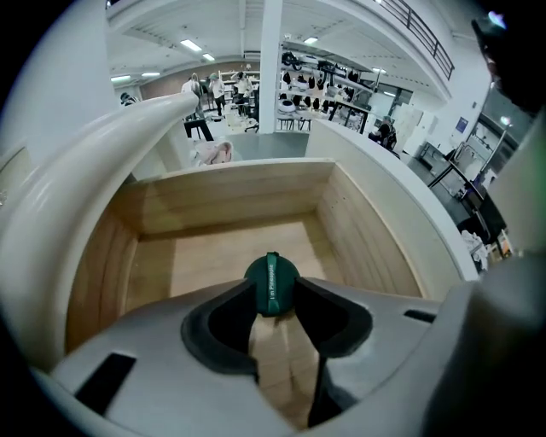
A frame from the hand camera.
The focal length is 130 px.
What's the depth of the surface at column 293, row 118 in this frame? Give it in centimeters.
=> Approximately 193.4cm.
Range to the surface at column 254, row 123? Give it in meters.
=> Approximately 2.818m.
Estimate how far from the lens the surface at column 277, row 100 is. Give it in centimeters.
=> Approximately 170.5cm.
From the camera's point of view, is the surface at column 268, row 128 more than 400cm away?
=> No.
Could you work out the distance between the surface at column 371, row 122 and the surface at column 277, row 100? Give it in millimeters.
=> Approximately 5184mm.
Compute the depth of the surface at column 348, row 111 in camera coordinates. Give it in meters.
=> Approximately 1.924m.
